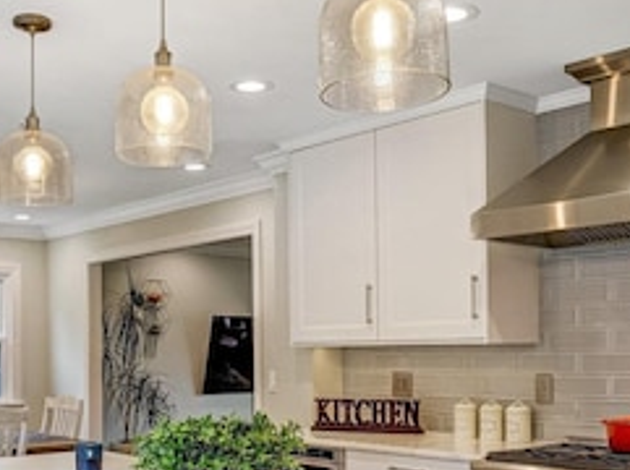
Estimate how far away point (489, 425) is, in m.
3.979
